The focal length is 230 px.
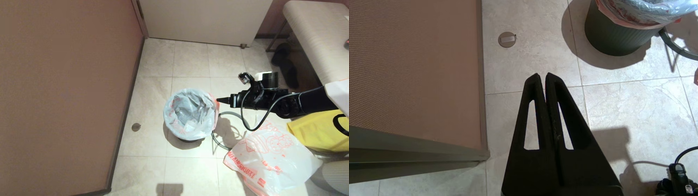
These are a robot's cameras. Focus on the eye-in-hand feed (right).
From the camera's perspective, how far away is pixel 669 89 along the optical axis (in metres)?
0.699

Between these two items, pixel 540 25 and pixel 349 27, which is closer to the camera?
pixel 349 27

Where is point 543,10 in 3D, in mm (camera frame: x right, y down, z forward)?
(70, -311, 803)

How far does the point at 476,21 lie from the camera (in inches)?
27.31

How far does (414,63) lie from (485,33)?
0.533 metres

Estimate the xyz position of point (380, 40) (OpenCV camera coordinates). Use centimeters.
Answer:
(-13.0, -5.3, 20.5)

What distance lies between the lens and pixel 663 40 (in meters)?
0.755

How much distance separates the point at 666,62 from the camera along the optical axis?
2.392 ft

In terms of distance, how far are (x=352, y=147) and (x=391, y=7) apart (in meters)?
0.144

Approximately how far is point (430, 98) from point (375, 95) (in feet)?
0.360

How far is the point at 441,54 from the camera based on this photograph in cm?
35.8

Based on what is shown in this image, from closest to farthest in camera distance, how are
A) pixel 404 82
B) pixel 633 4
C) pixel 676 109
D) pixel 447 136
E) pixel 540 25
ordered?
pixel 404 82, pixel 447 136, pixel 633 4, pixel 676 109, pixel 540 25

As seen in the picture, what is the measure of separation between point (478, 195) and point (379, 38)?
21.12 inches

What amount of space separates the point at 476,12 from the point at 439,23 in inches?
14.52

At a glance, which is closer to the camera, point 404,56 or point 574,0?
point 404,56

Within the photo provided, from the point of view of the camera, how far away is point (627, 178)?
63.1cm

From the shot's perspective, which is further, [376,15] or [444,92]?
[444,92]

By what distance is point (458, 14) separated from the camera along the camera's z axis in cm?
49.1

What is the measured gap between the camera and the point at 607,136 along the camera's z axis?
66.0 cm

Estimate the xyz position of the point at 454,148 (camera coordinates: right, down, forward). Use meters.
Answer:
(-0.108, 0.078, 0.360)

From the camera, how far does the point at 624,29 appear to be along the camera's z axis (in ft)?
1.829

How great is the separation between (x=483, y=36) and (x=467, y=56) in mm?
258

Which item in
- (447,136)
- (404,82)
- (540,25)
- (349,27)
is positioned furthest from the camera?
(540,25)
